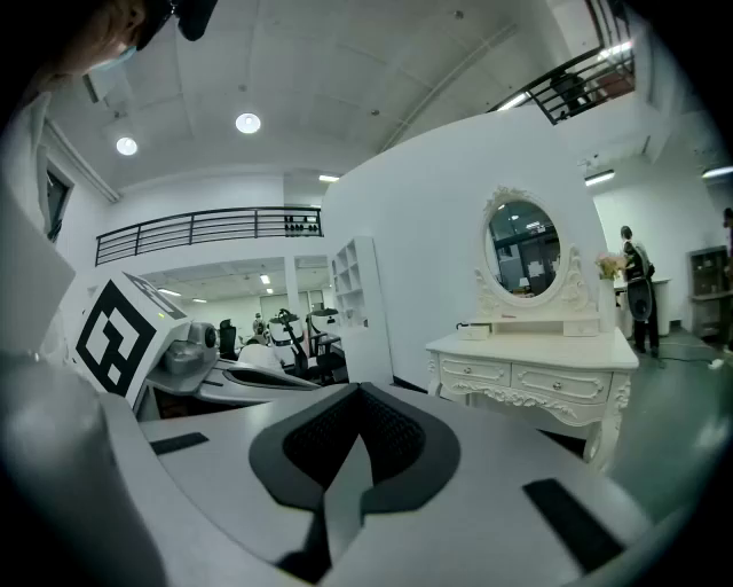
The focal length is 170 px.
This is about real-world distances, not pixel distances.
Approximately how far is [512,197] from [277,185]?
498.1 cm

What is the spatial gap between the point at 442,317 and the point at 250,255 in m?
3.75

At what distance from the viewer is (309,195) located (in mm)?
4330

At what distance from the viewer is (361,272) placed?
2047 millimetres

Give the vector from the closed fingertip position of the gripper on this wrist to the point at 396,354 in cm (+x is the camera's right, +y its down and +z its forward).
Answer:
(39.6, 62.6, 187.1)

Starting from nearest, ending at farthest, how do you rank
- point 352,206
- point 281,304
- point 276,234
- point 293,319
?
1. point 352,206
2. point 293,319
3. point 276,234
4. point 281,304

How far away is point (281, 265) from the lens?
3952 millimetres

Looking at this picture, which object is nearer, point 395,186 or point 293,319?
point 395,186

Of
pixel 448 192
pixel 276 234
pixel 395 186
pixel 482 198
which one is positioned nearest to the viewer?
pixel 482 198

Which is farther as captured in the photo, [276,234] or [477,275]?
[276,234]

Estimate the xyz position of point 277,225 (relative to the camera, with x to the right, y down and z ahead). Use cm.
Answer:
(-202.4, -169.8, 365.1)

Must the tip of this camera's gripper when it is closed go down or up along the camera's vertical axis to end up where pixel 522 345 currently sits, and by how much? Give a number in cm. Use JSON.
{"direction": "down", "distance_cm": 16.9}

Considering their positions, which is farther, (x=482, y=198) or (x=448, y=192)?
(x=448, y=192)

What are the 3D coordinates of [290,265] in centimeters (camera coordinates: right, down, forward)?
(-160.9, -70.3, 358.4)

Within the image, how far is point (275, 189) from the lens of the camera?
12.355 feet

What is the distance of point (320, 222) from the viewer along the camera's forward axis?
403.7cm

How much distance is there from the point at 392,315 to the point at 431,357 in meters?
1.02

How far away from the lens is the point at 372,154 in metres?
3.83

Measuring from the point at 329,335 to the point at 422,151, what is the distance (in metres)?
2.31

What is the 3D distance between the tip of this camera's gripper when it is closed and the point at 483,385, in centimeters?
88.6

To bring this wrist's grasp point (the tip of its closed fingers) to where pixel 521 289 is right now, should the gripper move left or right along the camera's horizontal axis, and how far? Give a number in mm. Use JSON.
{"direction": "right", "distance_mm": 944}

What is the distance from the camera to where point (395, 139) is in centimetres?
325.0

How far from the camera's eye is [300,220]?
12.897 feet

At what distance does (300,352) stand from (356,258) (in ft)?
4.18

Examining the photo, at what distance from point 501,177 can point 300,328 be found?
3168 mm

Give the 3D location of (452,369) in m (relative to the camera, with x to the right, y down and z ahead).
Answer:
(0.470, 0.381, 0.818)

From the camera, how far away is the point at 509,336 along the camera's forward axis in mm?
778
